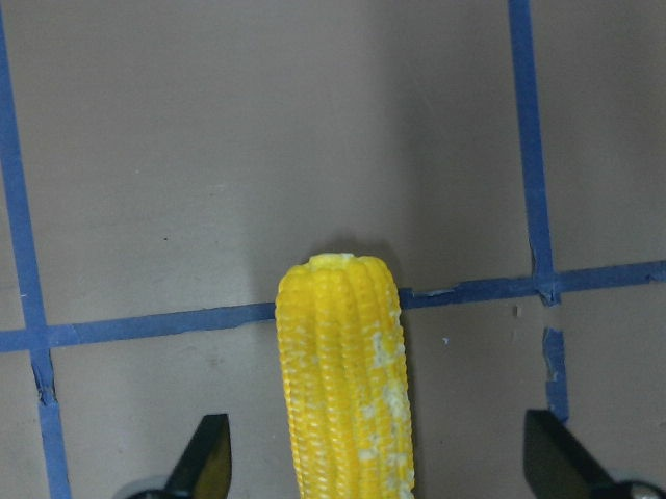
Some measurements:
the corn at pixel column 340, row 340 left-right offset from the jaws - 0.011 metres to the left
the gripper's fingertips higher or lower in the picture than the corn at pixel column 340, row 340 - lower
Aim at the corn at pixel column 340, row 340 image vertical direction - up
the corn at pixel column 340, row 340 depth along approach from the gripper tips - 0.021 metres
